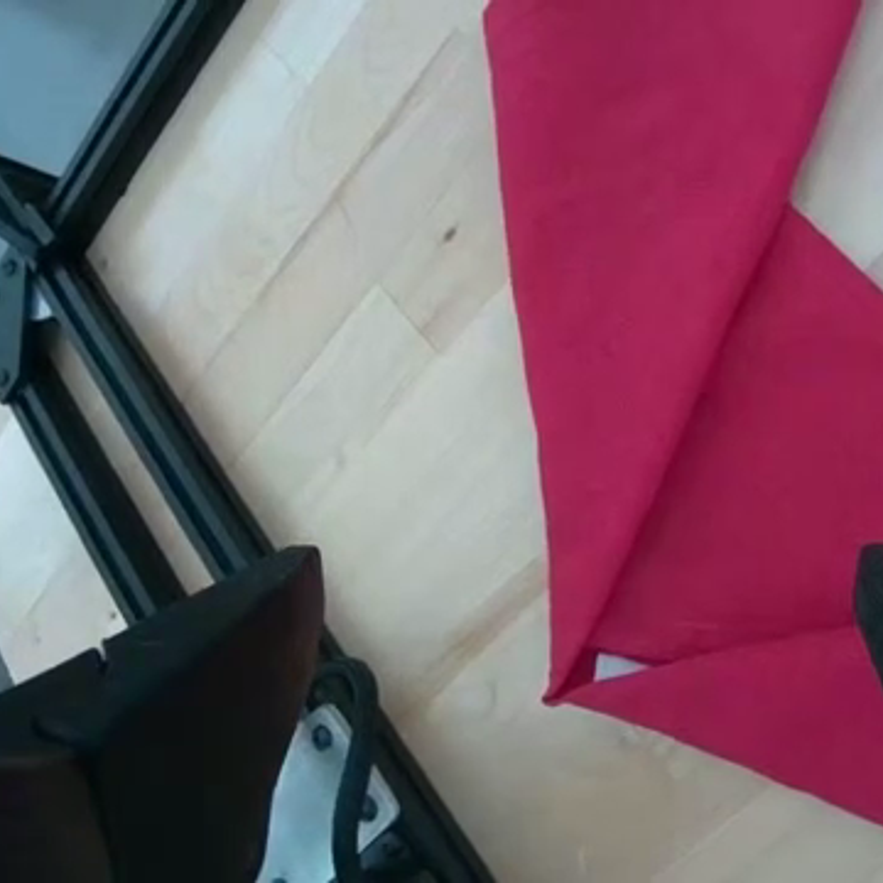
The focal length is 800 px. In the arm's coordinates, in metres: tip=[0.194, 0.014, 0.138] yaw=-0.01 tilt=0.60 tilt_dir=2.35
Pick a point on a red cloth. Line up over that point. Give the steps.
Red cloth: pixel (771, 430)
Where the gripper would land: (772, 539)
Error right in the image ≈ 0.001 m
Error up in the image ≈ 0.034 m
Image right, in the arm's axes = (cos(yaw), sin(yaw)) = (cos(-0.01), sin(-0.01)) = (1.000, -0.010)
Image up, in the arm's axes = (-sin(yaw), cos(yaw)) = (0.010, 1.000)
Move = error right · image right + error up · image up = 0.001 · (1.000, -0.010) + 0.034 · (0.010, 1.000) = (0.001, 0.034) m
Target = tip + move = (0.194, 0.014) + (0.001, 0.034) = (0.195, 0.048) m
Distance to move = √(0.001² + 0.034²) = 0.034 m
Already lined up (within 0.02 m)? 0.034 ≥ 0.02, so no
